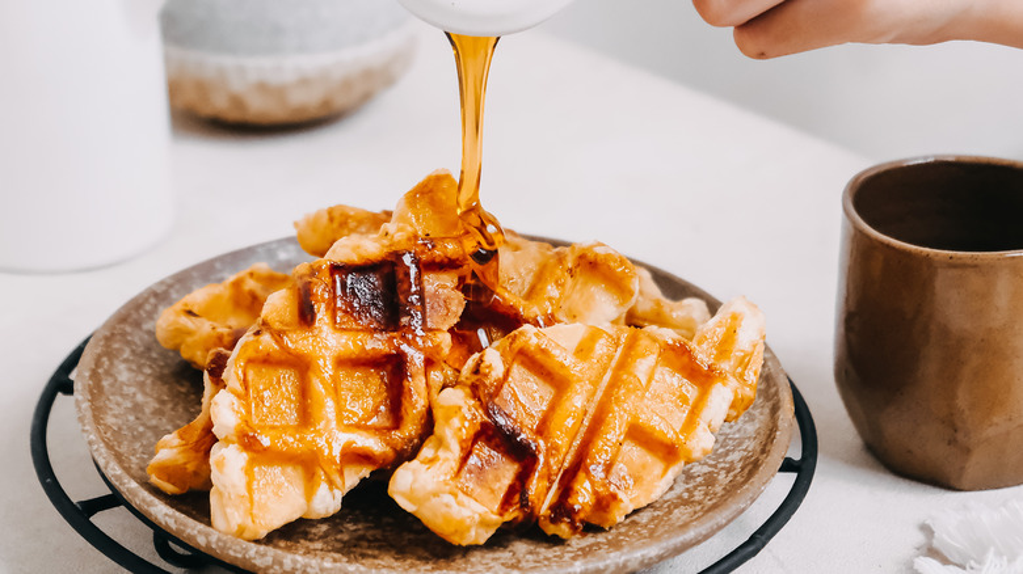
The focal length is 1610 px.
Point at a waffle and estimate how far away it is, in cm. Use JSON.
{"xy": [576, 423], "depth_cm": 46.7}
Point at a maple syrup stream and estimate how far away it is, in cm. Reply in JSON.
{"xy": [471, 156], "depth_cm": 50.6}
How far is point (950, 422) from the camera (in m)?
0.52
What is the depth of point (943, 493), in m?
0.54
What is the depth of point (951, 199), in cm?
55.6
